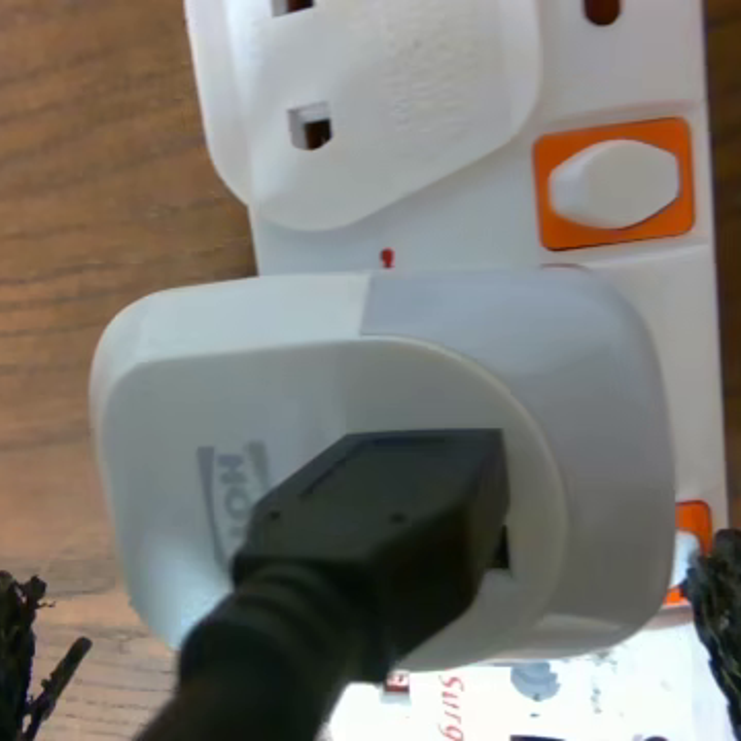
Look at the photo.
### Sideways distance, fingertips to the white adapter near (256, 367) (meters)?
left 0.008

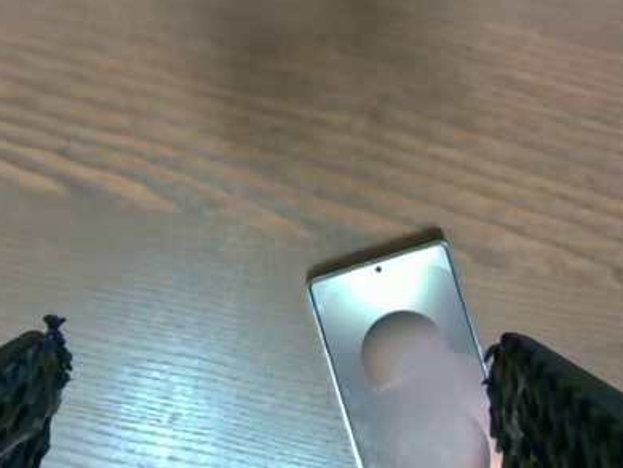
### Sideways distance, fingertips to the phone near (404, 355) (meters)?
right 0.066

